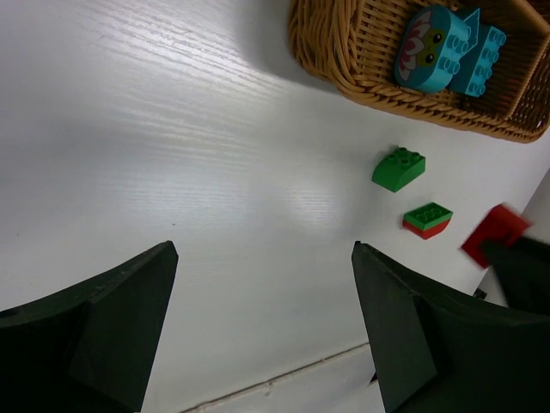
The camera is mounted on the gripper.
1. Tell me whether the green brick at (404, 165) needs to go down or up in the image to reach the wicker tray at (345, 40).
Options: up | down
up
2. If we moved the green brick at (404, 165) instead of the camera, which way sideways would it need to go to be horizontally centred in the photo?
Options: left | right
left
3. The wicker tray at (345, 40) stays put; to reach it, must the green brick at (404, 165) move farther from the camera or closer to it?
Options: farther | closer
closer
4. With an aperture of 2 cm, is the gripper too narrow for the green brick at (404, 165)?
Options: No | Yes
Yes
